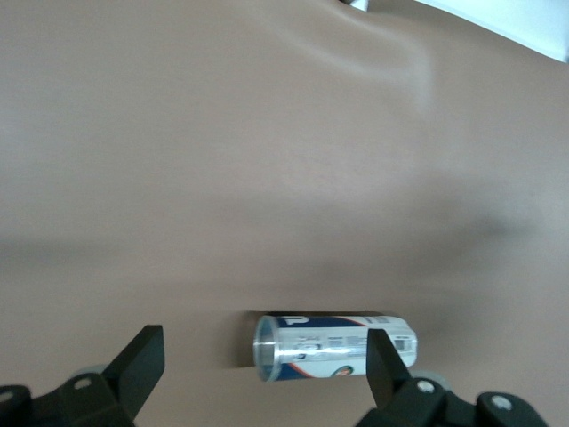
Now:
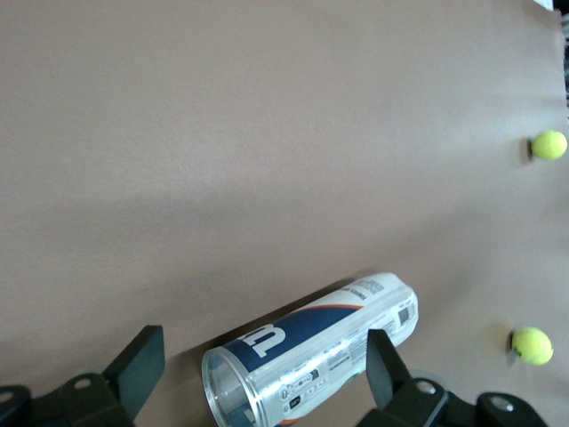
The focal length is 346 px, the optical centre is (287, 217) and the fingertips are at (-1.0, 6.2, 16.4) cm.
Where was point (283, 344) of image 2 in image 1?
[304, 324]
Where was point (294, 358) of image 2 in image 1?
[308, 333]
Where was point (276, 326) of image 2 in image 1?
[305, 316]
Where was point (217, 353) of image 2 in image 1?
[268, 319]
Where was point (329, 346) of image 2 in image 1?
[333, 336]
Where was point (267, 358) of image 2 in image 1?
[291, 325]
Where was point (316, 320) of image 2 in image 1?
[331, 320]
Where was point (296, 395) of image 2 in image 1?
[303, 352]
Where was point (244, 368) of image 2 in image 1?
[277, 328]
